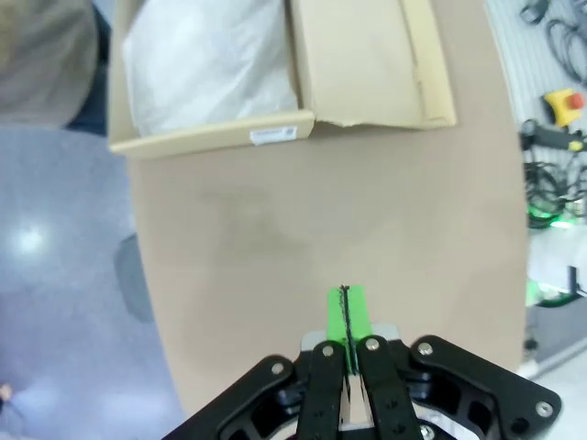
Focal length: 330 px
**depth from camera for pixel (511,54)
Give it in mm. Number only.**
573

**Report the depth value at pixel (36,156). Give it in mm. Number only.**
1238

**Range to the box at (274,128) in mm? Number only.**
329

**Less than 4000 millimeters between the lens and pixel (535,374)? Reply YES or NO.**
YES

